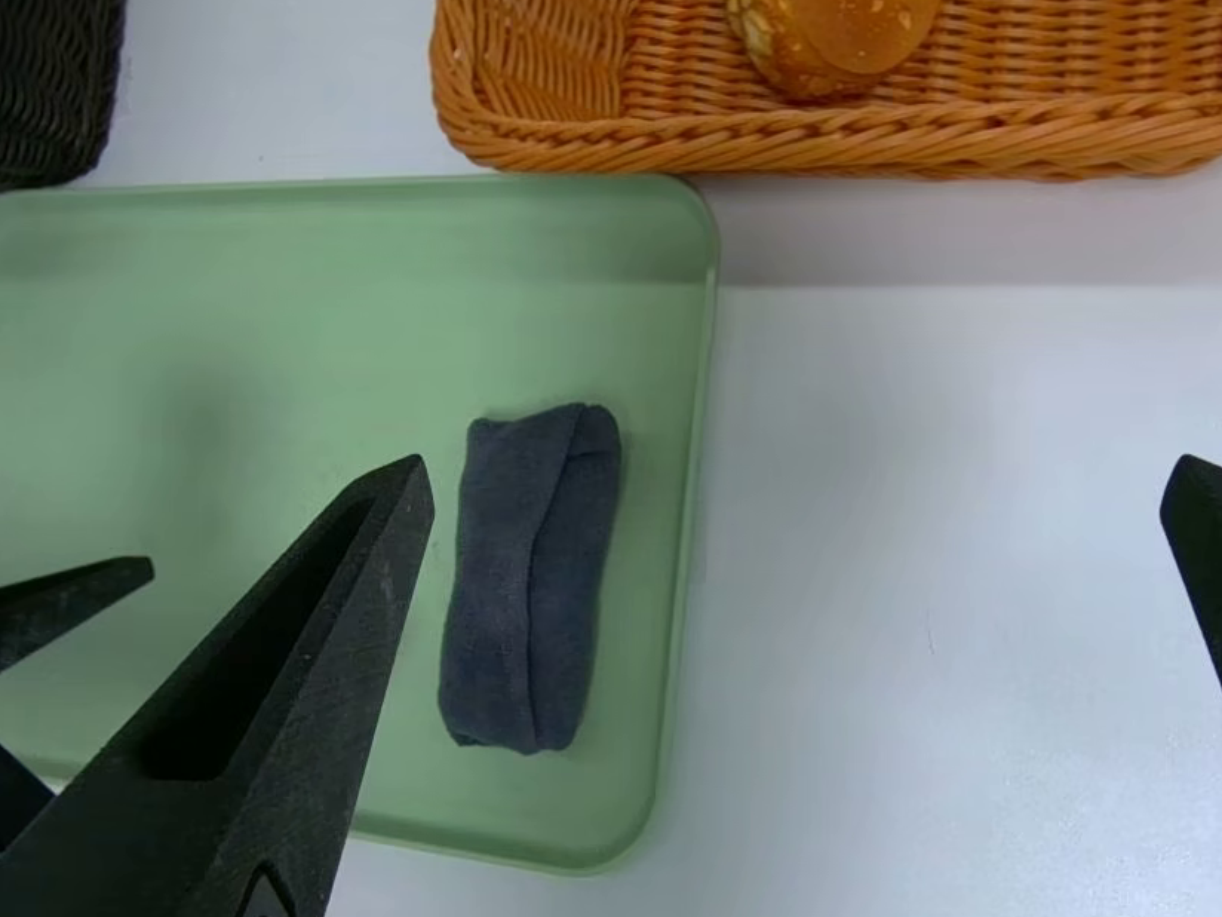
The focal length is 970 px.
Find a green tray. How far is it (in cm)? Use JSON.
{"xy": [218, 343], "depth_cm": 43.0}
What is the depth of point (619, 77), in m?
0.385
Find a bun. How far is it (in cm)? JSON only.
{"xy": [825, 36], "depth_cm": 31.1}
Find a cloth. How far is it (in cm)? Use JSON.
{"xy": [542, 459], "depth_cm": 33.3}
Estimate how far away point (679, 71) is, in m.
0.380
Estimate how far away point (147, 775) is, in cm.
7.5
